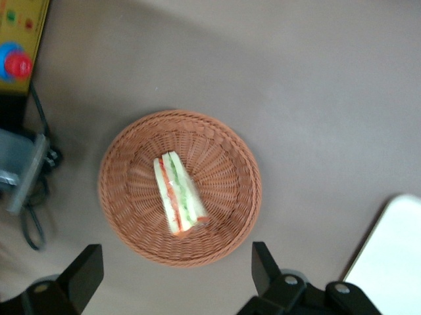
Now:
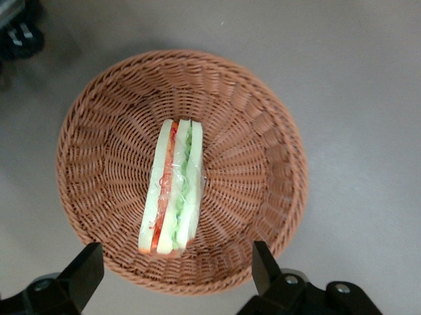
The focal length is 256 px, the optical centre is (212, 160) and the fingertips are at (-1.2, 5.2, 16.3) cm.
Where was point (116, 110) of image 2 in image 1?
[123, 169]
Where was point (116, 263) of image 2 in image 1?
[160, 257]
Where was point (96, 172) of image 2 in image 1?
[131, 212]
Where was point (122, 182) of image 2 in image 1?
[149, 210]
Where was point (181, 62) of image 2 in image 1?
[144, 124]
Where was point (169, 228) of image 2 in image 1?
[184, 216]
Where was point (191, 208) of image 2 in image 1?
[191, 199]
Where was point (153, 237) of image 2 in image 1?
[178, 225]
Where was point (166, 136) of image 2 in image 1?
[159, 169]
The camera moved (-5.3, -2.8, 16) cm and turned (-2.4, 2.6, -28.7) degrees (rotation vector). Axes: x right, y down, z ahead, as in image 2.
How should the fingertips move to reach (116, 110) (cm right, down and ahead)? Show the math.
In image 1: (123, 169)
Lens distortion: small
With the camera's turn undone = (123, 169) rotated by (2.4, -2.6, 28.7) degrees = (119, 111)
Shift in x = 119 - 116 = 3 px, too small to triangulate
Depth by eye ≈ 31.1 cm
Right of the camera ≈ -11.8 cm
Down from the camera ≈ -6.2 cm
From the fingertips = (right, down, depth) - fingertips = (-11.8, -6.2, 31.1) - (-1.2, 5.2, 16.3) = (-10.6, -11.4, 14.8) cm
Between the fingers? no
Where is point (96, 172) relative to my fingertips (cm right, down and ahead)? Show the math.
In image 1: (131, 212)
Lens distortion: small
With the camera's turn undone = (131, 212) rotated by (2.4, -2.6, 28.7) degrees = (106, 154)
Shift in y = 154 - 172 = -18 px
Pixels from centre = 154 - 160 = -6 px
Depth = (focal length · move down - pixels from centre · move ahead) / shift = (256 · (-2.8) - (-6) · 16) / (-18) = (-716.8 - (-96)) / (-18) = -620.8 / (-18) = 34.5 cm
Right of the camera = (x - centre x) · depth / focal length = (96 - 212) · 34.5 / 256 = -15.6 cm
Down from the camera = (y - centre y) · depth / focal length = (172 - 160) · 34.5 / 256 = 1.6 cm
From the fingertips = (right, down, depth) - fingertips = (-15.6, 1.6, 34.5) - (-1.2, 5.2, 16.3) = (-14.4, -3.6, 18.2) cm
Between the fingers? no
